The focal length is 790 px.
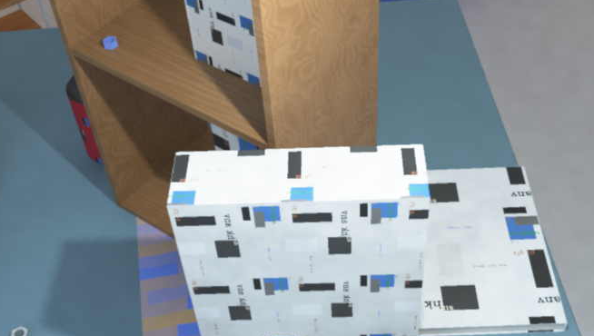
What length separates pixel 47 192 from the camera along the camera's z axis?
39.35 inches

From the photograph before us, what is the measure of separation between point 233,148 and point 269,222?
0.755 feet

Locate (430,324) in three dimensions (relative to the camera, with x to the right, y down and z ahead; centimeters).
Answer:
(13.6, 16.1, 81.1)

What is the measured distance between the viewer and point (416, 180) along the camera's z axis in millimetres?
592

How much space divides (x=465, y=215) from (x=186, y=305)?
0.330 meters

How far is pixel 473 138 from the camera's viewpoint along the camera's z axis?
1.022 meters

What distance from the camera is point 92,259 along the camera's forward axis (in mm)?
920

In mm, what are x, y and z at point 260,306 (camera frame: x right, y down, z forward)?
(-31, 118, 681)

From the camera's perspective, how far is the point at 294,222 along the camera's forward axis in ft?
1.973

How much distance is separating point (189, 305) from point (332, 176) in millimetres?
334

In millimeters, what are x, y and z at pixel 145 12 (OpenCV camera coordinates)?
(-158, -163, 838)

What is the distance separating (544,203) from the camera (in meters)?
1.856

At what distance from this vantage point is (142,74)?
2.505 ft

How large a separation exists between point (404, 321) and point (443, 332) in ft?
0.459

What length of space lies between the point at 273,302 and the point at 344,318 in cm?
6.5

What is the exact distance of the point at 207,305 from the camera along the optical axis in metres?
0.681

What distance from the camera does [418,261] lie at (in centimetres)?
63.4
